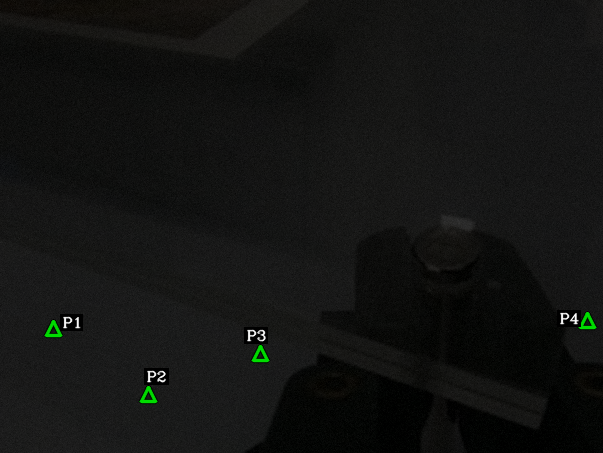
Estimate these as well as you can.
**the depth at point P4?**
Around 12.5 cm.

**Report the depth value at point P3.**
Close to 13.9 cm.

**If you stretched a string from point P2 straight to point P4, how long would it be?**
Roughly 10.1 cm.

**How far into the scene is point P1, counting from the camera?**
About 15.8 cm from the camera.

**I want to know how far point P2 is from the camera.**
Maybe 14.0 cm.

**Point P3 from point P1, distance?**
About 5.6 cm, straight-line.

